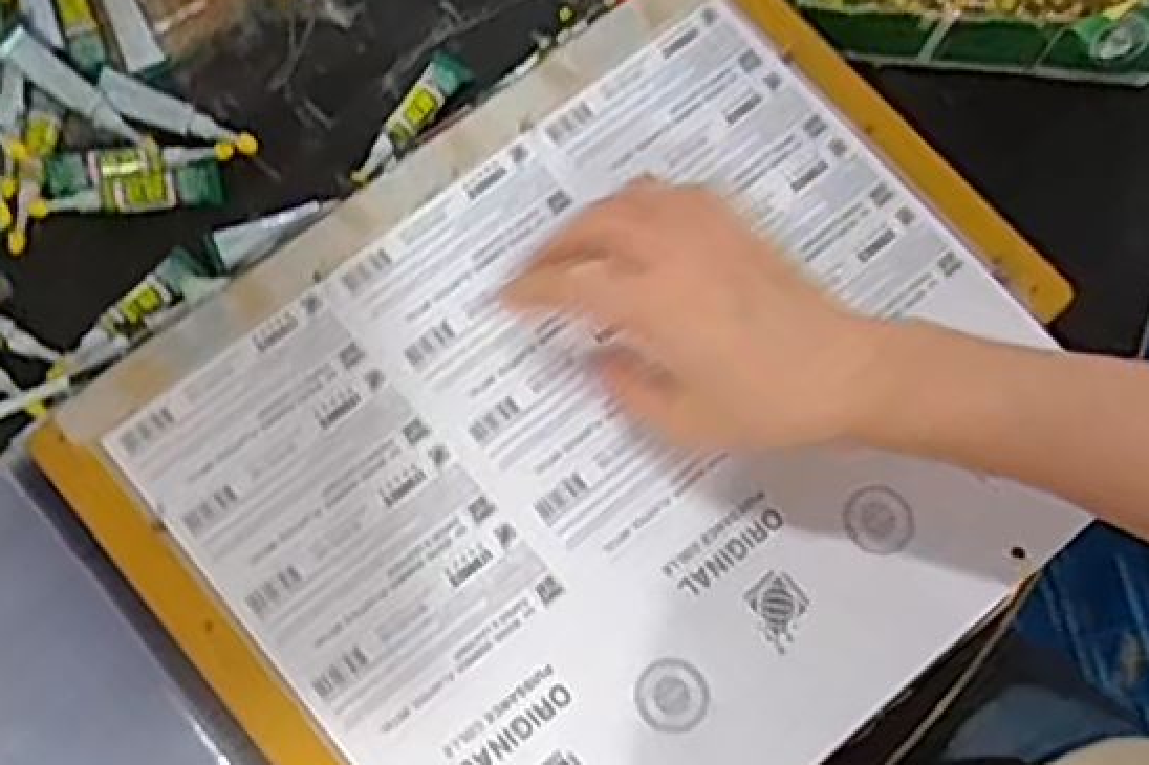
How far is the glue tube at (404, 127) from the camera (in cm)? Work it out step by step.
Endpoints: (459, 61), (355, 183)
Actual span ≈ 7.2 cm
Span in the image = √((459 - 355)² + (183 - 61)²) = 160 px
Focal length ≈ 1200 px
Depth = focal length × actual span / span in the image = 1200 × 7.2 / 160 = 54.0 cm
